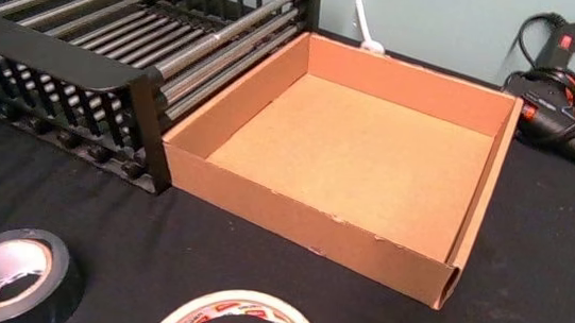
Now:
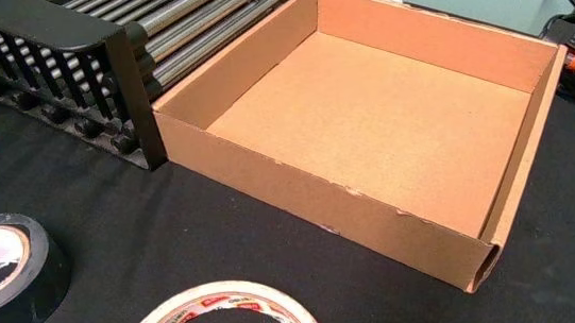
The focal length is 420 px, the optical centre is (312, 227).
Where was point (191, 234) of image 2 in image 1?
[194, 252]
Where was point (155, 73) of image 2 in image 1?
[167, 110]
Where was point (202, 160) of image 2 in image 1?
[204, 187]
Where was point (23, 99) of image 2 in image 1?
[39, 125]
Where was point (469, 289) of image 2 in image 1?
[435, 306]
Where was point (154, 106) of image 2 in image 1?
[164, 138]
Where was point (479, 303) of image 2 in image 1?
[445, 318]
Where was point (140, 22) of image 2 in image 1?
[157, 67]
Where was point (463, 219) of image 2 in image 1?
[432, 245]
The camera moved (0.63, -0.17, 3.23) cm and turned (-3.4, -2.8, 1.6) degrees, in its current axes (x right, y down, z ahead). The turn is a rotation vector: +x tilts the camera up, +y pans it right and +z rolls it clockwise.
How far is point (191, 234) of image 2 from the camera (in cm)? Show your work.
In image 1: (194, 252)
Lens distortion: small
With the camera's turn undone = (194, 252) rotated by (3.4, 2.8, -1.6) degrees = (216, 230)
Parallax in x = 216 - 191 = 25 px
Pixels from centre = 216 - 312 = -96 px
Depth = (focal length * move right - pixels from centre * move ahead) / parallax = (420 * 0.63 - (-96) * 3.23) / 25 = (264.6 - (-310.08)) / 25 = 574.68 / 25 = 23.0 cm
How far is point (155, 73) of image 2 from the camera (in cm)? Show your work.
In image 1: (167, 110)
Lens distortion: small
With the camera's turn undone = (167, 110) rotated by (3.4, 2.8, -1.6) degrees = (184, 89)
Parallax in x = 184 - 155 = 29 px
Pixels from centre = 184 - 312 = -128 px
Depth = (focal length * move right - pixels from centre * move ahead) / parallax = (420 * 0.63 - (-128) * 3.23) / 29 = (264.6 - (-413.44)) / 29 = 678.04 / 29 = 23.4 cm
